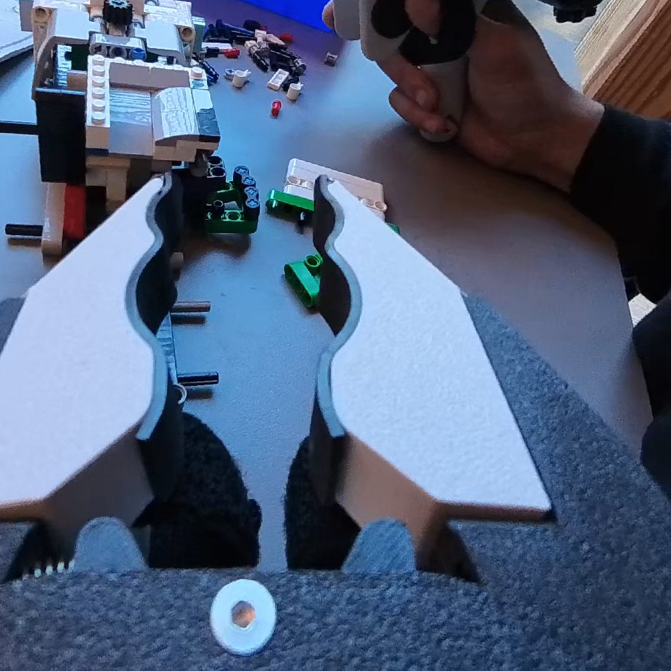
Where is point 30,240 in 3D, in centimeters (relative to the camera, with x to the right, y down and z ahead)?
(-12.7, -4.0, 20.2)

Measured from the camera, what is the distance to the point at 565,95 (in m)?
0.324

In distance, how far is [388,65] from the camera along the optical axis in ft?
1.010

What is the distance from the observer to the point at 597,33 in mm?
801

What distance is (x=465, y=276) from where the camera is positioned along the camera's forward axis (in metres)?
0.288

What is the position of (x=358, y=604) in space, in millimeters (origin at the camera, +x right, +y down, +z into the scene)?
(1, 24, 57)

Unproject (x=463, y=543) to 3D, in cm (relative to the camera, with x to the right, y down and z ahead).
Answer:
(1.3, 2.2, 6.8)

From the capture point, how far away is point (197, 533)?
0.167 meters

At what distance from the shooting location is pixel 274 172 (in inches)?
11.11

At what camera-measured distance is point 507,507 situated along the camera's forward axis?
71 mm

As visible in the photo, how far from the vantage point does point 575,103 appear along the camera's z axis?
12.91 inches

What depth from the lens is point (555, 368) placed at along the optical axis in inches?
10.69
